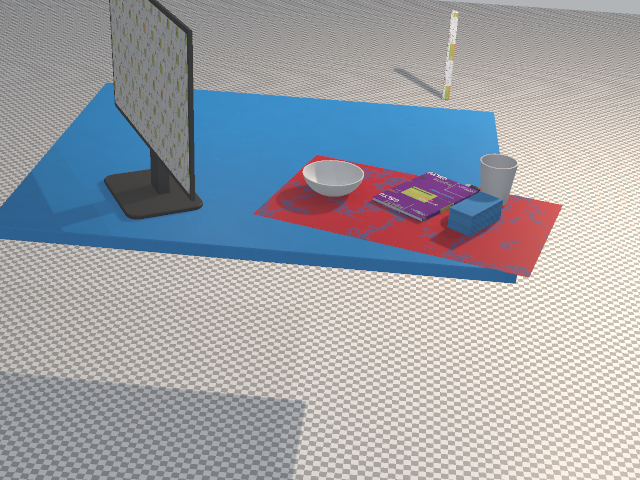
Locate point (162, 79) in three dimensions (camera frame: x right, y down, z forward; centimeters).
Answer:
(-31.1, -31.7, 200.9)

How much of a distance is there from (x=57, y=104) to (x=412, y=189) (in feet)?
8.949

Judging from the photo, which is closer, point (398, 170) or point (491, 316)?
point (398, 170)

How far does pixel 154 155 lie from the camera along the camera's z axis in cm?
219.6

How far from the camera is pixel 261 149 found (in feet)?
8.157

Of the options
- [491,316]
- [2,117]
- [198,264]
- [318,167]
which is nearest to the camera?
[318,167]

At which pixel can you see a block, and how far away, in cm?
[475,213], 212.0 cm

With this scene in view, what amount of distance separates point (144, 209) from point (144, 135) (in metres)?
0.170

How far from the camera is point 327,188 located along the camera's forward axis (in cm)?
222.1

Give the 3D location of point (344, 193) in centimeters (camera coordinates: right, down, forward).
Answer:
(5.4, -10.3, 224.3)

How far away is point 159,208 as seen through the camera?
2.159 meters

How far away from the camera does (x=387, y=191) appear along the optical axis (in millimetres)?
2284

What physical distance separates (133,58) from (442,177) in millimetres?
749

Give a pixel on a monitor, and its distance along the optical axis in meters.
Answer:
(154, 107), 2.095 meters

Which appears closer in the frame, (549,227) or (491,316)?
(549,227)

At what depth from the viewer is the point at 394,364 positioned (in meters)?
2.916

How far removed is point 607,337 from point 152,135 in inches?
64.27

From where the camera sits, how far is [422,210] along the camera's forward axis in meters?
2.207

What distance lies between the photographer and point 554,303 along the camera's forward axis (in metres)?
3.253
